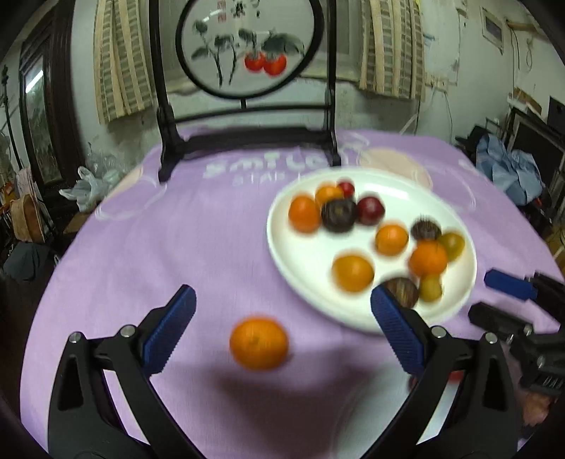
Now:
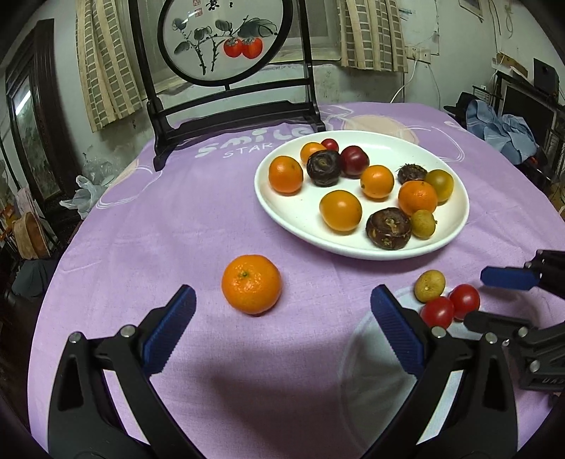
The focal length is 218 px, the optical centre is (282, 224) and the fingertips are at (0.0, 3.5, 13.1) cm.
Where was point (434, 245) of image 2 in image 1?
[440, 316]
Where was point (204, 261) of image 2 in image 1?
[209, 307]
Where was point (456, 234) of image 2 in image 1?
[461, 305]
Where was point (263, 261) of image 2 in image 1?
[272, 327]
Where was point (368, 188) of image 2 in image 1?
[382, 246]
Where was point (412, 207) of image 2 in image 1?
[423, 270]
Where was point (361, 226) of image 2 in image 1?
[371, 286]
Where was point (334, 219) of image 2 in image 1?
[346, 281]
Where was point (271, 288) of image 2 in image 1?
[278, 351]
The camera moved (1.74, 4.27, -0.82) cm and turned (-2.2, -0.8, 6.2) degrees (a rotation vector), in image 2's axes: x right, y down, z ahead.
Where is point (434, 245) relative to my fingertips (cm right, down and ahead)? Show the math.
Match in image 1: (440, 316)
Lens distortion: too large to triangulate
Depth ≈ 13.8 cm
Right of the camera ≈ 11.8 cm
Down from the camera ≈ 1.6 cm
From the fingertips = (right, down, depth) − fingertips = (11.8, 1.6, 13.8) − (0.0, 3.5, 13.1) = (11.8, -1.9, 0.7) cm
If I closed now, would that point be between the fingertips? no
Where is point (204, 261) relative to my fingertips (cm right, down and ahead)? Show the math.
Match in image 1: (209, 307)
Lens distortion: too large to triangulate
Depth ≈ 20.2 cm
Right of the camera ≈ -7.6 cm
Down from the camera ≈ 3.7 cm
From the fingertips = (right, down, depth) − fingertips = (-7.6, 3.7, 20.2) − (0.0, 3.5, 13.1) = (-7.6, 0.2, 7.1) cm
If I closed now, would that point be between the fingertips? no
